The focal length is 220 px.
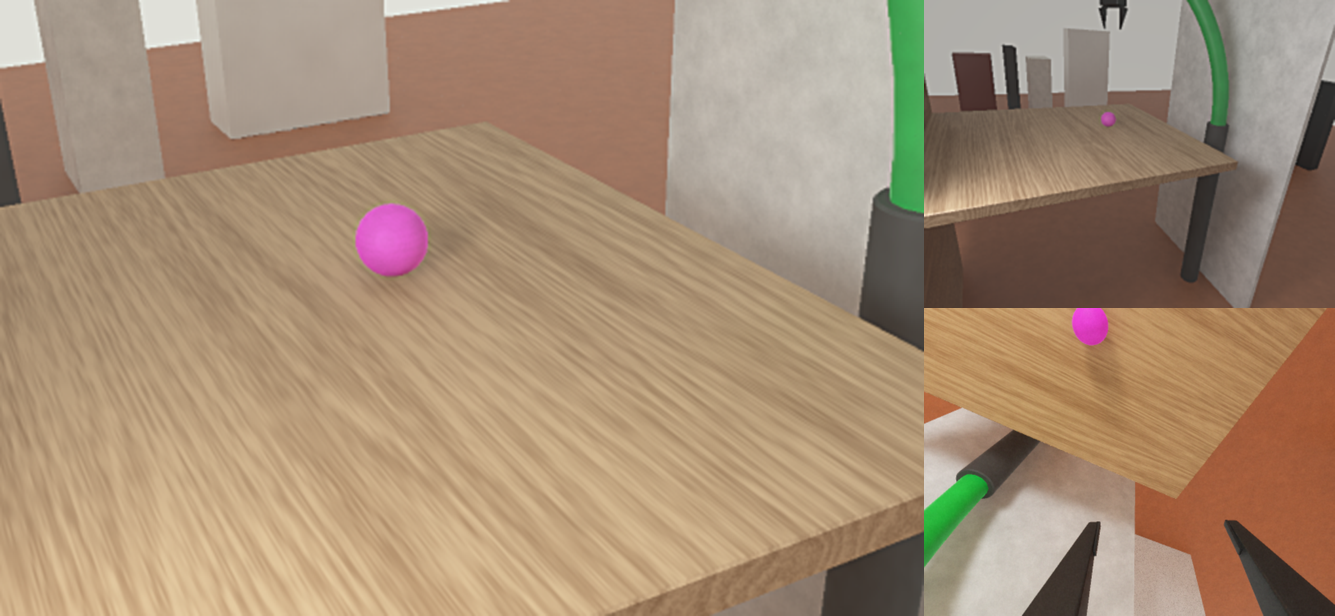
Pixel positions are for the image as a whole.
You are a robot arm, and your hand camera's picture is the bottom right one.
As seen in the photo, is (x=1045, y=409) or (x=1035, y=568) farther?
(x=1035, y=568)

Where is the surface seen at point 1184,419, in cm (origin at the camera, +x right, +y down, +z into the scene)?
(11.4, -8.7, 45.2)

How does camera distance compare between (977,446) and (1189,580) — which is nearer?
(977,446)

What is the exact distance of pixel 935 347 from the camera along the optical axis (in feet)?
1.302

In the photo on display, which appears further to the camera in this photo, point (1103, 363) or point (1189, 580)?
point (1189, 580)

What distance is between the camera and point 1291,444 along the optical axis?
1.341 metres

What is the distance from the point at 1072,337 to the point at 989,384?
19.2 cm

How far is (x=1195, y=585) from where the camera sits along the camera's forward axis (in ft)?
5.378

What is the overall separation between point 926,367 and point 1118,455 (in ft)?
1.323

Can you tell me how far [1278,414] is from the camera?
49.14 inches

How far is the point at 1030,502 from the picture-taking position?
2.169 ft

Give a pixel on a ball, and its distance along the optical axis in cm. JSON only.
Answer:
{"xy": [1090, 325], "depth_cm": 32.5}

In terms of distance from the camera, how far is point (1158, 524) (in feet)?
5.608

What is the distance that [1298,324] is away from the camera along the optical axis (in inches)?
14.34

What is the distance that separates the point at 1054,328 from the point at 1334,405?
1520 mm

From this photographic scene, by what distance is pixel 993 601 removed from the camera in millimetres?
433

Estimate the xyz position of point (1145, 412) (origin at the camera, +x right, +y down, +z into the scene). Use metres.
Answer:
(0.032, -0.101, 0.447)

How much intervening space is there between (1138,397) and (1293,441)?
132.9cm
